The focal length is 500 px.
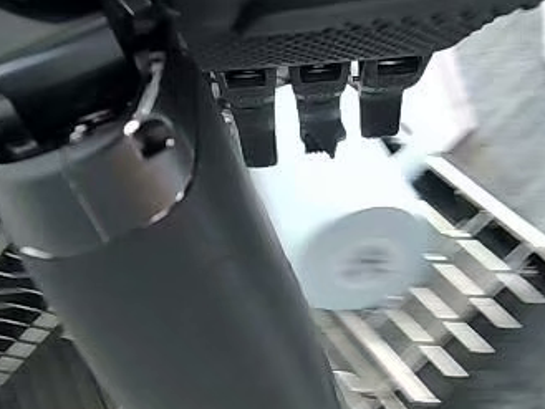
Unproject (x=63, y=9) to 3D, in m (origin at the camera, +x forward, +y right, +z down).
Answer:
(0.050, -0.022, -0.020)

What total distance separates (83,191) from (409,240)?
22.5 cm

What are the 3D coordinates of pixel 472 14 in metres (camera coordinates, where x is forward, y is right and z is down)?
(0.061, 0.024, -0.023)

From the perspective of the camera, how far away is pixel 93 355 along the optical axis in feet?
0.204

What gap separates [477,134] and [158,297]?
816mm

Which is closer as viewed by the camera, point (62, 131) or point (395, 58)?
point (62, 131)

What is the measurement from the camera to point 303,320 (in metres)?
0.072

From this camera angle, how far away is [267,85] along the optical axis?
0.128m

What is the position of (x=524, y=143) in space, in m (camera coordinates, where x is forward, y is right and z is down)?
(0.759, 0.375, -0.091)

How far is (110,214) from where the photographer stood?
50 mm

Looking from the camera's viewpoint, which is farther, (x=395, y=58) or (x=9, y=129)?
(x=395, y=58)

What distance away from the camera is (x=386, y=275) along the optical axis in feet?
0.871

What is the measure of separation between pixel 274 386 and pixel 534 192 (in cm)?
76.1

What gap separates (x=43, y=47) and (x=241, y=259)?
0.102 feet

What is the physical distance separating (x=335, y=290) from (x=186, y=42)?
21.5 centimetres

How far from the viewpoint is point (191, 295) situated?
0.057 metres

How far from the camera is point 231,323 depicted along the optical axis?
0.199ft

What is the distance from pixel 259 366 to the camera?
0.214 ft

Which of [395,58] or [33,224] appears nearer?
[33,224]

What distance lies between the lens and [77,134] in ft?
0.156
